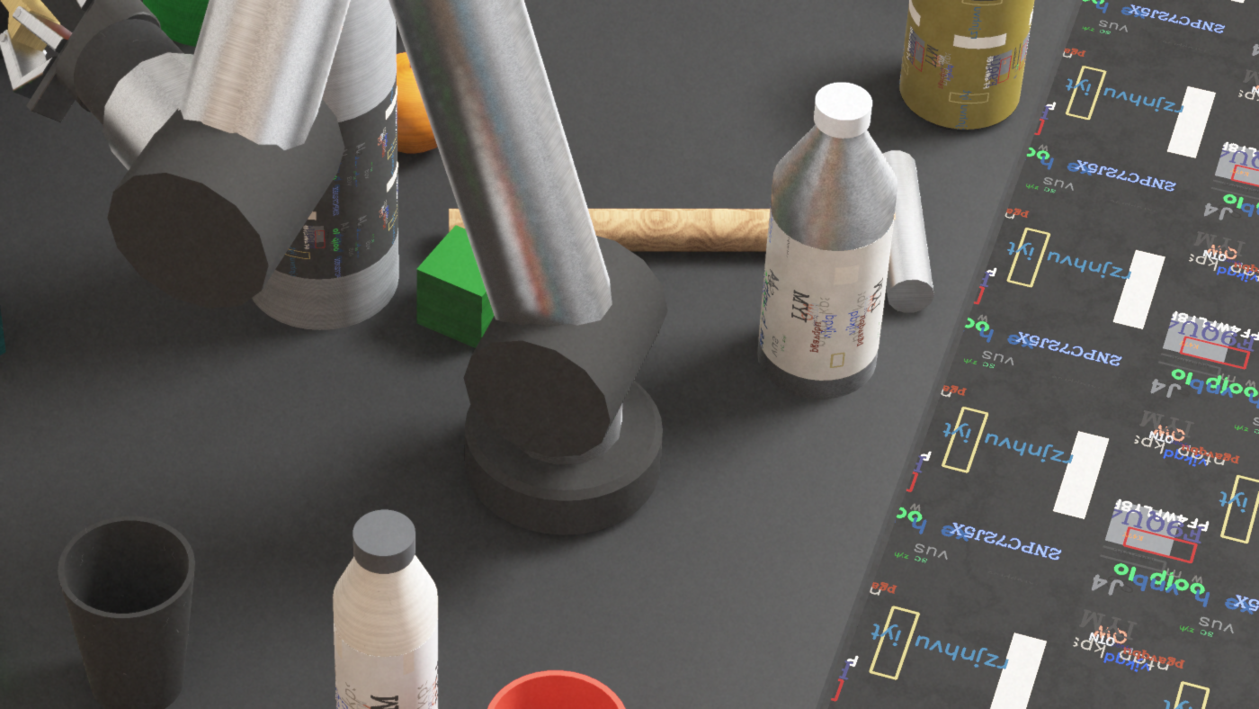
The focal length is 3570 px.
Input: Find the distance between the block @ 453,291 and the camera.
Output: 2.00 m
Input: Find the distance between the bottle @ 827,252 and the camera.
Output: 1.92 m
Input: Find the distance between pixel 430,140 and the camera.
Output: 2.11 m
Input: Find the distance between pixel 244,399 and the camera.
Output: 1.99 m
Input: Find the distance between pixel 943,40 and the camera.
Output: 2.12 m
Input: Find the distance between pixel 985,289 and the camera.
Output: 3.24 m
